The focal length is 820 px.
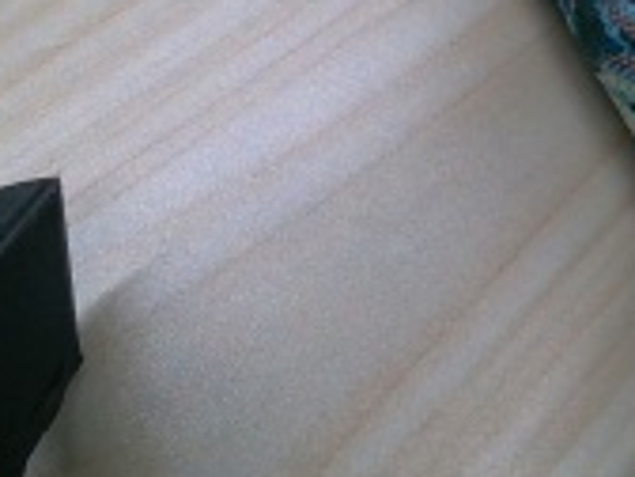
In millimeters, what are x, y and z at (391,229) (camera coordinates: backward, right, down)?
(-109, 10, -1)

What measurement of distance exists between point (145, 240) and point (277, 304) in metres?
0.020

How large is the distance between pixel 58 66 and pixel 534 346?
7.8 cm

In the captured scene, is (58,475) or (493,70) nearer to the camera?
(58,475)

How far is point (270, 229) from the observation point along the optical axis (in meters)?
0.109

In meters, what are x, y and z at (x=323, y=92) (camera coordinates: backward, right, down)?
(-0.118, 0.001, -0.021)

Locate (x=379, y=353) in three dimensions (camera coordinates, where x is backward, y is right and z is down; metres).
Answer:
(-0.102, 0.008, 0.014)

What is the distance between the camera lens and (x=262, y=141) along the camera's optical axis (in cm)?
11.5

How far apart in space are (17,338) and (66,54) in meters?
0.057

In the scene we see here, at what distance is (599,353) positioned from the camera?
0.101 m

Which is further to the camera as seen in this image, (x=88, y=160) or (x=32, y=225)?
(x=88, y=160)

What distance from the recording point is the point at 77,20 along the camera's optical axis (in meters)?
0.124

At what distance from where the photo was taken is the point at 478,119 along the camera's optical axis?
4.56 inches

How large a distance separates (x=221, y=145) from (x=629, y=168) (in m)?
0.057

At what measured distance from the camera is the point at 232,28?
0.406ft

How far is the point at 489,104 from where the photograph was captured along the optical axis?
11.7 cm

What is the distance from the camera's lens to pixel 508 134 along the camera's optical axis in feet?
0.376

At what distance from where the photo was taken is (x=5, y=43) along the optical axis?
12.3cm

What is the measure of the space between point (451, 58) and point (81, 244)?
59mm

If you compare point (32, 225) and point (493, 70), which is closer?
point (32, 225)

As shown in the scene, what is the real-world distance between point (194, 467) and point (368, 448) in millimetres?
20
